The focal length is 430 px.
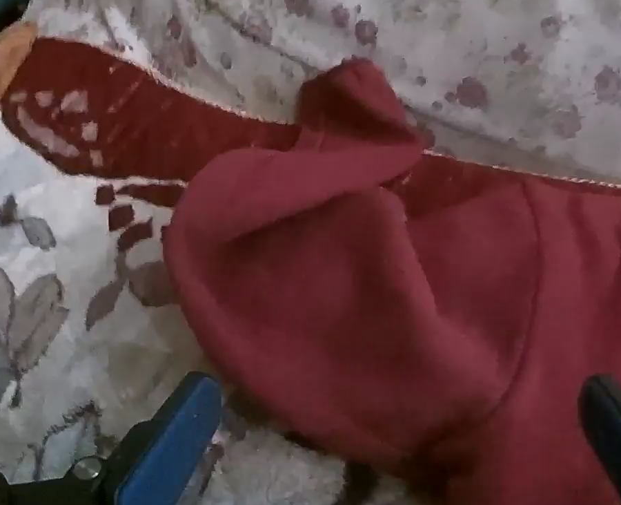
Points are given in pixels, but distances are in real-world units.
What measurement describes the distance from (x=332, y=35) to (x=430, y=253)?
214mm

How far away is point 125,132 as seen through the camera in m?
0.328

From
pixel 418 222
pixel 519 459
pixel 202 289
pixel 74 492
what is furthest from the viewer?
pixel 418 222

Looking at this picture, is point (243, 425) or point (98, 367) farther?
point (98, 367)

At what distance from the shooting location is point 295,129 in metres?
0.347

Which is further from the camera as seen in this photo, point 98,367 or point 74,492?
point 98,367

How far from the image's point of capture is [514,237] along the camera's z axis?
0.648 ft

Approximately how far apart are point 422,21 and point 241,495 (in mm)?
325

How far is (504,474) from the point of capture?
110mm

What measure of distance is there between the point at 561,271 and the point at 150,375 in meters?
0.206

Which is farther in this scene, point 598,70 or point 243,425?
point 598,70

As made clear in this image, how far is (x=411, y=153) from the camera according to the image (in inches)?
11.17

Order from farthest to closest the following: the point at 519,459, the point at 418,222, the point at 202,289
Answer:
the point at 418,222, the point at 202,289, the point at 519,459

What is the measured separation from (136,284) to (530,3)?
34.0 cm

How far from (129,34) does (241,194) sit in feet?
1.084

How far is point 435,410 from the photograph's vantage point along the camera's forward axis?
0.131 metres

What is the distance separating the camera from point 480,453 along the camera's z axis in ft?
0.379

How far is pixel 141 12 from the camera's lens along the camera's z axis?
371 mm

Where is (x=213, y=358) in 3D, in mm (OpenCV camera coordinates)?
(-34, 36, 140)

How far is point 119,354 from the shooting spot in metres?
0.209

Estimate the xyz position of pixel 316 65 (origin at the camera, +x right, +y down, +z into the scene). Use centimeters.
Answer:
(0.0, -15.3, 32.7)

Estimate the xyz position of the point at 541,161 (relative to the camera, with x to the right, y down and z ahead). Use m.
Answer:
(0.180, -0.073, 0.293)

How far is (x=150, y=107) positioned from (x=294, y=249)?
0.798ft
